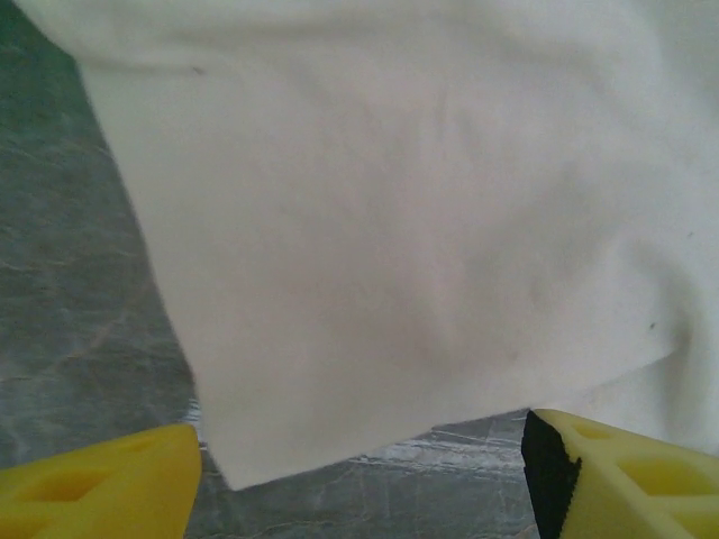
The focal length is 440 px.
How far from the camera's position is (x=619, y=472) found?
0.065 m

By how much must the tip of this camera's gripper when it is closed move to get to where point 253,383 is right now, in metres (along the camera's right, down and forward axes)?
(-0.030, -0.002, 0.035)

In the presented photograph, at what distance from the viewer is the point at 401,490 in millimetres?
139

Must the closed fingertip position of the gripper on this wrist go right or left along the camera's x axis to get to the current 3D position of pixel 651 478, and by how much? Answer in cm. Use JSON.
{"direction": "right", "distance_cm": 4.8}

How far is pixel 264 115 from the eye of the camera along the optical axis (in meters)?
0.116

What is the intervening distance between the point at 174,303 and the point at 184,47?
0.068 m

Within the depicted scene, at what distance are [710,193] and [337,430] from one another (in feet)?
0.424

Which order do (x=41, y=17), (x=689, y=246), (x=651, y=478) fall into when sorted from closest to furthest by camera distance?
(x=651, y=478) < (x=41, y=17) < (x=689, y=246)

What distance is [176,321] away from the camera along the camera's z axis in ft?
0.406

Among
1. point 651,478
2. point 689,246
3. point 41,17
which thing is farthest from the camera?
point 689,246

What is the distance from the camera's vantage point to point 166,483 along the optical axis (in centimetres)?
8.0

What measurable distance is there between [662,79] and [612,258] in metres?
0.051

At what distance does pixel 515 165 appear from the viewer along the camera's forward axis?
0.122 m

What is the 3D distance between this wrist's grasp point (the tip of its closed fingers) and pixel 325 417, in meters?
0.040

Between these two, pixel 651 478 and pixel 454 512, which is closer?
pixel 651 478

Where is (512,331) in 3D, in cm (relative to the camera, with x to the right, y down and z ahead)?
(4.7, 1.8, 13.1)

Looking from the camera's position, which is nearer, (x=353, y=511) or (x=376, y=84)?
(x=376, y=84)

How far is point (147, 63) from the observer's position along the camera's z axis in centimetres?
11.2

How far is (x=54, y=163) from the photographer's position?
116mm

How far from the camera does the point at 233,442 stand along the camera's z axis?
131 mm

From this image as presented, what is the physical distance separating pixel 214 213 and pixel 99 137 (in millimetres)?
35

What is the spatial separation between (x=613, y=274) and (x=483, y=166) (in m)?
0.051

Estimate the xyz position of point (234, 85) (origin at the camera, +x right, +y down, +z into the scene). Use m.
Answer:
(-0.031, -0.048, 0.115)

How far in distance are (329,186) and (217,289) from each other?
0.042 meters

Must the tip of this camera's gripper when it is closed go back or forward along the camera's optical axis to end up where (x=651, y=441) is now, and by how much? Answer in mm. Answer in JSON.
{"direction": "back", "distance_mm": 20}

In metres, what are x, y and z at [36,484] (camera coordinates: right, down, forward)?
(-0.050, 0.034, 0.069)
